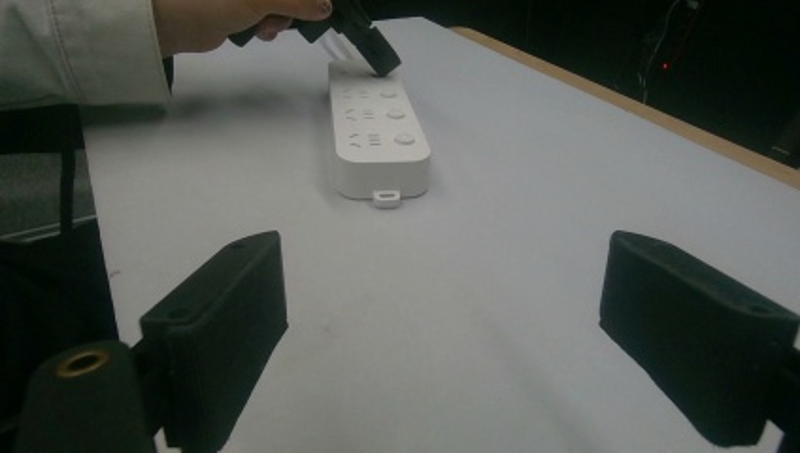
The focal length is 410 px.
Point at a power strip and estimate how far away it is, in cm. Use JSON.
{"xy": [382, 161], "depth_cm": 27.7}
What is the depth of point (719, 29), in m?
1.245
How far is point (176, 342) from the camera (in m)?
0.060
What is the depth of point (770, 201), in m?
0.343
